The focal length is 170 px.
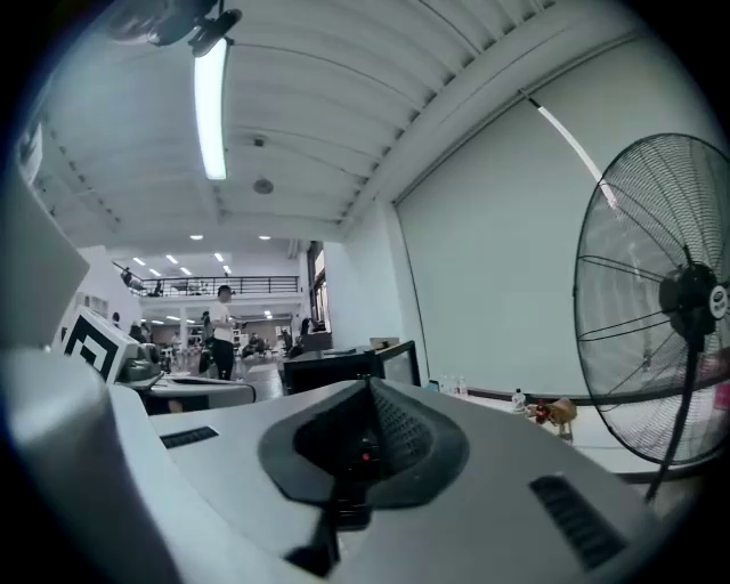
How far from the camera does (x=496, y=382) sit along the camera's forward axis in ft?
3.592

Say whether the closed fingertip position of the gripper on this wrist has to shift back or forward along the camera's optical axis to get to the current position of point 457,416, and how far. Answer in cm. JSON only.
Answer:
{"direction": "back", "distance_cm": 4.7}

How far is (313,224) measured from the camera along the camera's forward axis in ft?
9.098

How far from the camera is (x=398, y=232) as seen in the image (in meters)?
1.998

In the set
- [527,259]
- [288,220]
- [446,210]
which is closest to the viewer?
[527,259]

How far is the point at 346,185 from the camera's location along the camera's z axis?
6.934ft

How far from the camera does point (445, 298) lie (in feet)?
5.041

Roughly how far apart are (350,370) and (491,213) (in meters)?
1.448

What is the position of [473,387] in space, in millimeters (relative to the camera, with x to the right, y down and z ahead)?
(918, 823, 1265)

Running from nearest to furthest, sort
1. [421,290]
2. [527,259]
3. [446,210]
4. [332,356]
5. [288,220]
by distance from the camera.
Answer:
[332,356] < [527,259] < [446,210] < [421,290] < [288,220]

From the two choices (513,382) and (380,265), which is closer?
(513,382)

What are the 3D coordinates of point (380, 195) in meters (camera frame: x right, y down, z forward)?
(0.150, -1.242, 2.034)

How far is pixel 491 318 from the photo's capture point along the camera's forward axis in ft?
3.829

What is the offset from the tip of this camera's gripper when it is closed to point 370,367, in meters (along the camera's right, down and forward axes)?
(0.013, 0.260, 0.583)

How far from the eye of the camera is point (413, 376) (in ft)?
2.857

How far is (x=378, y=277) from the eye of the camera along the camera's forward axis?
2.087 metres

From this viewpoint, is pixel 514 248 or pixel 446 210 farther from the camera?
pixel 446 210

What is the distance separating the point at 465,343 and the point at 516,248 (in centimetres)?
86.6

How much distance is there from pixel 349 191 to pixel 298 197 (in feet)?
2.426

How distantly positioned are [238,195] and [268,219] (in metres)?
0.615

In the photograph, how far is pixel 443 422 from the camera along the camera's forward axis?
5.8 cm

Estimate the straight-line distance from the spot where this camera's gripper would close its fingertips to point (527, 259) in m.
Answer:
1.374

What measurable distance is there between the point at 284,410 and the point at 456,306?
159.8cm

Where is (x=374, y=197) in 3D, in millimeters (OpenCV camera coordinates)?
(81, -1262, 2127)

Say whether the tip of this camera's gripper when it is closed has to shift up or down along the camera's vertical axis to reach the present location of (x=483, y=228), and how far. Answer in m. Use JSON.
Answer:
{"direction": "up", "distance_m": 0.562}

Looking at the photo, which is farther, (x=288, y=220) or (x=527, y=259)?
(x=288, y=220)

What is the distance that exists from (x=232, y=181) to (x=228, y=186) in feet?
0.355
